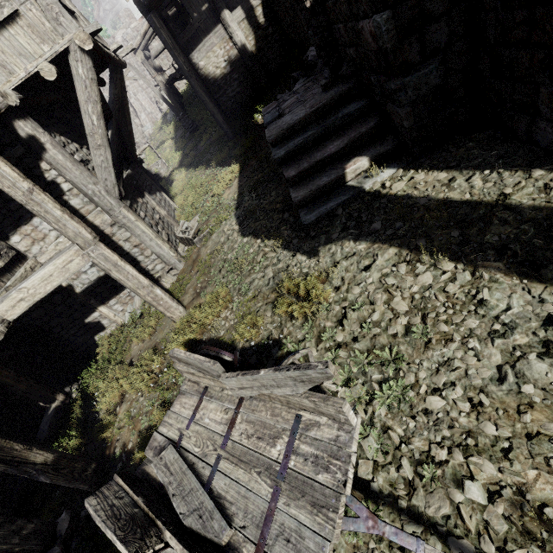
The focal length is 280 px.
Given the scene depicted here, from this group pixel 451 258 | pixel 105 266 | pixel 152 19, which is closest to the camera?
pixel 451 258

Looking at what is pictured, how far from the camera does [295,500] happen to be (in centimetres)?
244

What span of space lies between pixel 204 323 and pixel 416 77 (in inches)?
226

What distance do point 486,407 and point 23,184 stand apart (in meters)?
7.33

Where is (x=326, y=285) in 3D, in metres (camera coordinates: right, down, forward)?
(0.86, 0.16, 4.78)

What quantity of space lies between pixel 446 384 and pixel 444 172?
3506mm

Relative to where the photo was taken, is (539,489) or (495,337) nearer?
(539,489)

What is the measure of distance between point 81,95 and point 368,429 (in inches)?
328

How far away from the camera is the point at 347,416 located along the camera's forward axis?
243 centimetres

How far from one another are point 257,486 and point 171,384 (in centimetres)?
359

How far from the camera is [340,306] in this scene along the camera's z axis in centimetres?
435

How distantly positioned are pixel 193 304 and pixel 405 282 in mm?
5040

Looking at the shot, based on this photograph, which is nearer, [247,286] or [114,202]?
[247,286]

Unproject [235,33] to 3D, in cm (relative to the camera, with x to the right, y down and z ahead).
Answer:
(-178, -1057, 1202)

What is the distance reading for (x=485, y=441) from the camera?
2596 millimetres

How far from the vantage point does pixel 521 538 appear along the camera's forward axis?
2.18 m

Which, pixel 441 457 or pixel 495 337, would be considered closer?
pixel 441 457

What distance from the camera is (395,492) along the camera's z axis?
276 centimetres

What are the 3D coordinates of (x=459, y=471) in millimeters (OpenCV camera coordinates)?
(1708, 1821, 2584)

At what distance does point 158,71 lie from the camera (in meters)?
23.2

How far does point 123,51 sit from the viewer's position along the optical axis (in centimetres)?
920

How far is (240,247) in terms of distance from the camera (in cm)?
715

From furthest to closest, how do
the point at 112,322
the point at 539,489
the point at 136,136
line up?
the point at 136,136 → the point at 112,322 → the point at 539,489
